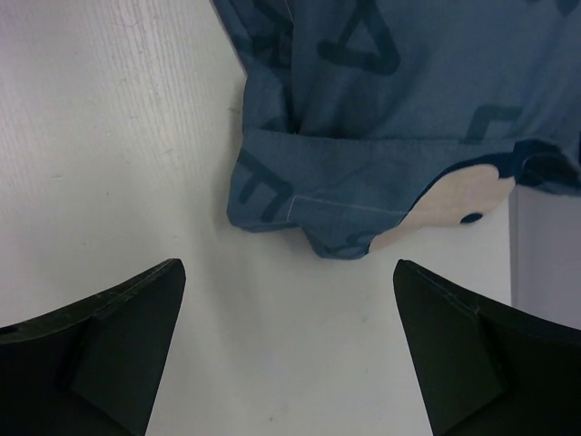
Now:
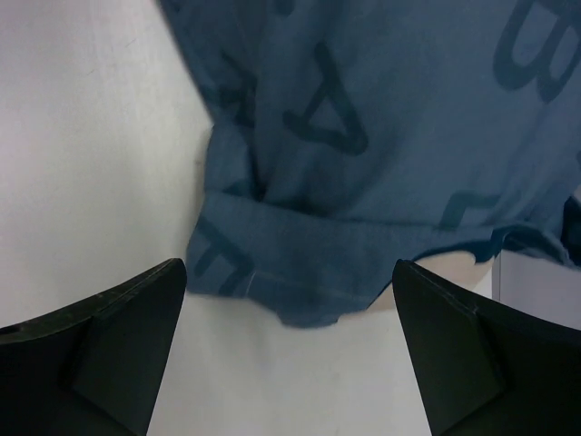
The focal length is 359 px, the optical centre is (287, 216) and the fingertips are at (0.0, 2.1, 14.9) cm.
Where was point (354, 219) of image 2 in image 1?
[387, 137]
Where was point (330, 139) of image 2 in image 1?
[364, 62]
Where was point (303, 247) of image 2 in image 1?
[339, 169]
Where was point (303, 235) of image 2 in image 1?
[339, 158]
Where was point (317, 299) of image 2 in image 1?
[353, 217]
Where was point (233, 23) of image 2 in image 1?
out of view
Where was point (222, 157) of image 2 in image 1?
[259, 97]
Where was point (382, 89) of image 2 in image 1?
[413, 6]
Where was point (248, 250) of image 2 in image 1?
[287, 178]
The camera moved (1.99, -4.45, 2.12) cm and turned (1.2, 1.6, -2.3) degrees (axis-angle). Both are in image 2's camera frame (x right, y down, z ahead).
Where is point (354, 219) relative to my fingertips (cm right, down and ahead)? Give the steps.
Match in image 1: (387, 137)
Lens distortion: small
Corrected for the turn = (387, 137) rotated by (-1.2, -1.6, 2.3) degrees = (379, 149)
Parallax in y = 149 - 219 = -70 px
Pixels from centre = 149 - 216 = -67 px
Depth = (focal length * move down - pixels from centre * move ahead) / parallax = (359 * (-4.45) - (-67) * 2.12) / (-70) = (-1597.55 - (-142.04)) / (-70) = -1455.51 / (-70) = 20.8 cm
Right of the camera = (x - centre x) * depth / focal length = (354 - 287) * 20.8 / 359 = 3.9 cm
Down from the camera = (y - centre y) * depth / focal length = (219 - 216) * 20.8 / 359 = 0.2 cm
Offset = (right, down, depth) - fingertips = (3.9, 0.2, 20.8) - (0.0, 2.1, 14.9) = (3.9, -1.9, 5.9) cm
If I closed now, would that point be between the fingertips? no
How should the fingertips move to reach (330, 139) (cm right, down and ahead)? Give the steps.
Match in image 1: (364, 62)
Lens distortion: small
Corrected for the turn = (364, 62) rotated by (-1.2, -1.6, 2.3) degrees = (359, 75)
Parallax in y = 75 - 139 = -64 px
Pixels from centre = 75 - 216 = -141 px
Depth = (focal length * move down - pixels from centre * move ahead) / parallax = (359 * (-4.45) - (-141) * 2.12) / (-64) = (-1597.55 - (-298.92)) / (-64) = -1298.63 / (-64) = 20.3 cm
Right of the camera = (x - centre x) * depth / focal length = (330 - 287) * 20.3 / 359 = 2.4 cm
Down from the camera = (y - centre y) * depth / focal length = (139 - 216) * 20.3 / 359 = -4.4 cm
Offset = (right, down, depth) - fingertips = (2.4, -4.4, 20.3) - (0.0, 2.1, 14.9) = (2.4, -6.5, 5.4) cm
If I closed now, would that point be between the fingertips? no
